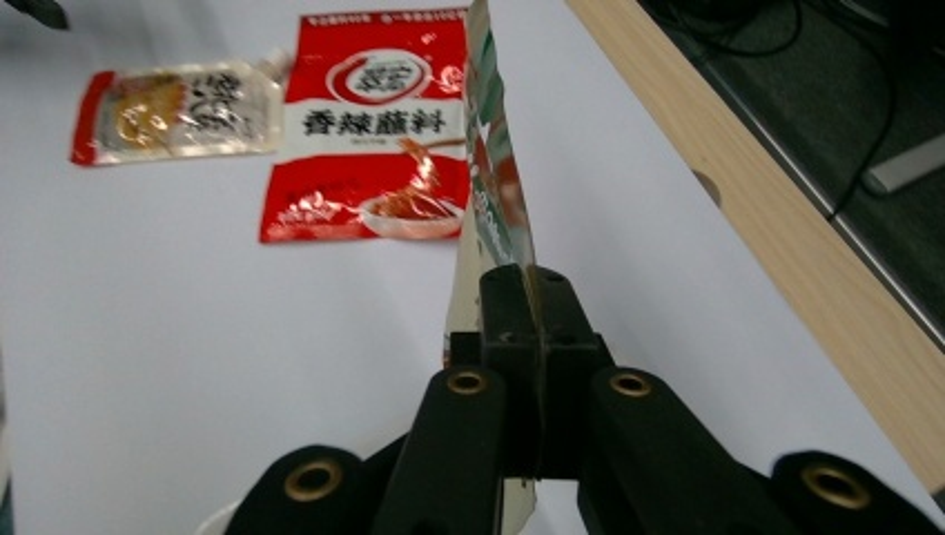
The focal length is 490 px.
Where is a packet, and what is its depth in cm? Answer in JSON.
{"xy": [186, 110], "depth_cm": 38.0}
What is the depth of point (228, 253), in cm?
35.1
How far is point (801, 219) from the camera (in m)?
0.39
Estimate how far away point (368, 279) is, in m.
0.34
